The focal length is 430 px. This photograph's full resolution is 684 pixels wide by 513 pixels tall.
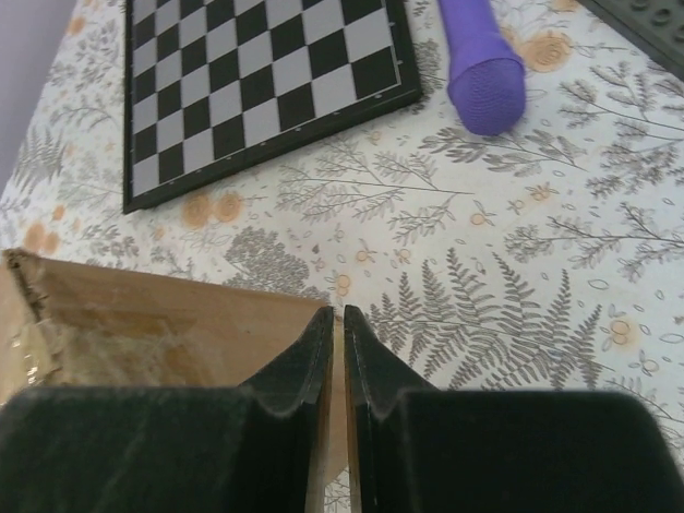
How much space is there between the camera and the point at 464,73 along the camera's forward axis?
0.27 m

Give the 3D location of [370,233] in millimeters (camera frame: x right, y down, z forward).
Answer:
(22, -18, 326)

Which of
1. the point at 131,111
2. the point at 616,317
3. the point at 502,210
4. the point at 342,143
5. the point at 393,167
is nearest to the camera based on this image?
the point at 616,317

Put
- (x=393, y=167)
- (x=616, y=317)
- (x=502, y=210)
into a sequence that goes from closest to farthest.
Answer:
(x=616, y=317)
(x=502, y=210)
(x=393, y=167)

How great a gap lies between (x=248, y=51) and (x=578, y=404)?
1.390ft

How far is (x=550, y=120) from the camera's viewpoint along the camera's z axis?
0.28m

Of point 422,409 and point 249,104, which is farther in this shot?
point 249,104

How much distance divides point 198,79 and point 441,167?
0.856 ft

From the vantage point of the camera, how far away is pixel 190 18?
441mm

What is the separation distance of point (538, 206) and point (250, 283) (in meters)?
0.23

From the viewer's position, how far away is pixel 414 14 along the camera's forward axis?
345 millimetres

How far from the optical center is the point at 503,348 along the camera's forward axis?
269 millimetres

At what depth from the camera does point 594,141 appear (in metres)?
0.27

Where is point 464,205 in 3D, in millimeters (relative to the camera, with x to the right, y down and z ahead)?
(85, -35, 297)

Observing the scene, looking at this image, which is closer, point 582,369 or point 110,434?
point 110,434

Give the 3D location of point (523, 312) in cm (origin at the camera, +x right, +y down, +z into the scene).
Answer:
(11.4, 3.5, 26.8)

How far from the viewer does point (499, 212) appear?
286 mm

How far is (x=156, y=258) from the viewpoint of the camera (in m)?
0.43

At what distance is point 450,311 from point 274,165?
7.88 inches

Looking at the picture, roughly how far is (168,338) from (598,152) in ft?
0.87

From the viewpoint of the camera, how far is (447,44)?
297 millimetres

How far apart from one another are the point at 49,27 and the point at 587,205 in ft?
2.41

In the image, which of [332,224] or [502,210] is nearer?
[502,210]
